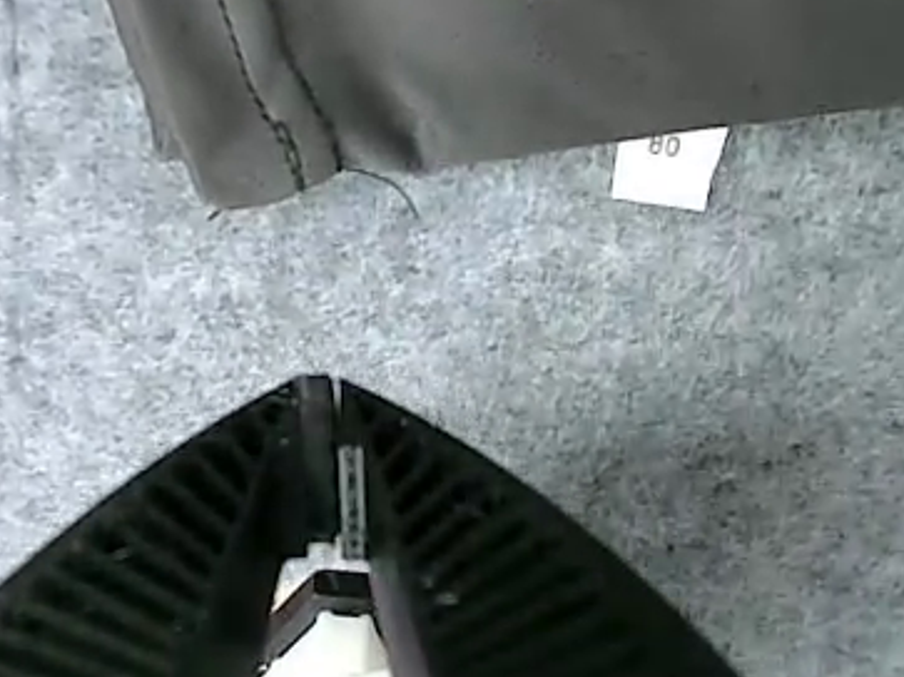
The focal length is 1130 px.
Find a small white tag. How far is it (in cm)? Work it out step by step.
Position in the image: (671, 165)
Edge pixels: (613, 160), (715, 170)
Size in pixels = √((715 - 613)² + (170 - 160)²) = 102 px
True size ≈ 1.6 cm
Distance from the camera = focal length · true size / size in pixels = 1130 · 1.6 / 102 = 17.7 cm
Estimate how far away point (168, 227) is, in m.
0.185
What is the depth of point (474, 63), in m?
0.172
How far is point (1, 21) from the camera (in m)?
0.170
